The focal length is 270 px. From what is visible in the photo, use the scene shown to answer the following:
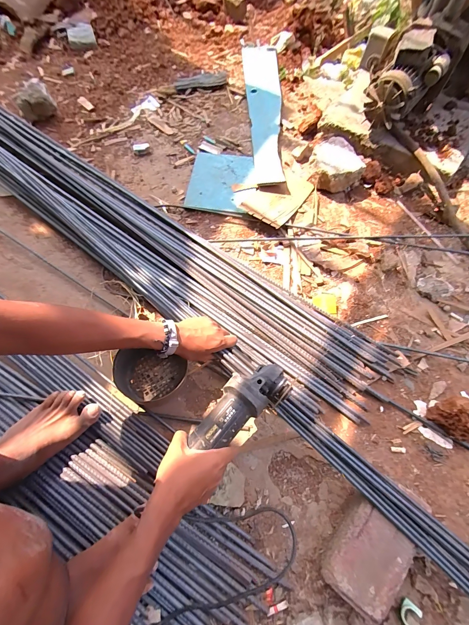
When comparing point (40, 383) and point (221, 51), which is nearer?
point (40, 383)

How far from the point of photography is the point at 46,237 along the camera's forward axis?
0.731 m

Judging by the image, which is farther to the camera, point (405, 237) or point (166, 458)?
point (405, 237)

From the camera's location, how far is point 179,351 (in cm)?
49.0

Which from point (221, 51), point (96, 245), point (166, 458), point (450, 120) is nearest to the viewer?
point (166, 458)

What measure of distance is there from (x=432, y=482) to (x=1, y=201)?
1245mm

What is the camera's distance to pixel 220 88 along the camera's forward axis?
3.423ft

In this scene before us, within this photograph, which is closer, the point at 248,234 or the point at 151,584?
the point at 151,584

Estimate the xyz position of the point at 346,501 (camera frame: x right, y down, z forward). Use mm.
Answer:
(206, 355, 474)

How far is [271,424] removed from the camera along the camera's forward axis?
1.748 ft

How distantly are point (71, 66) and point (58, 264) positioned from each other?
829mm

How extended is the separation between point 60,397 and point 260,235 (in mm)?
613

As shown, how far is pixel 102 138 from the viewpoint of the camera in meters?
0.919

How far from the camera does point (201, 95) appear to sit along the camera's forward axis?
3.333ft

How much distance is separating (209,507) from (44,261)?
0.679 metres

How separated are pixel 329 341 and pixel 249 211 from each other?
0.404 metres

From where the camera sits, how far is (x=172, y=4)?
4.012 feet

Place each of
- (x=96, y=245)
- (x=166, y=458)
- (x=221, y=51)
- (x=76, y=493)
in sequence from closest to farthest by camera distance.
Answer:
1. (x=166, y=458)
2. (x=76, y=493)
3. (x=96, y=245)
4. (x=221, y=51)

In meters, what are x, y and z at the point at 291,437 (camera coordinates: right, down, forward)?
(0.113, 0.254, 0.521)

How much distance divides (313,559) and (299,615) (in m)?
0.078

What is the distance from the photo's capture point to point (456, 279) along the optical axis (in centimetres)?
68.4

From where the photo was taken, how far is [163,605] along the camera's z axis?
1.274 ft

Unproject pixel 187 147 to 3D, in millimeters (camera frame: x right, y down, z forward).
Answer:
(-153, -521, 915)
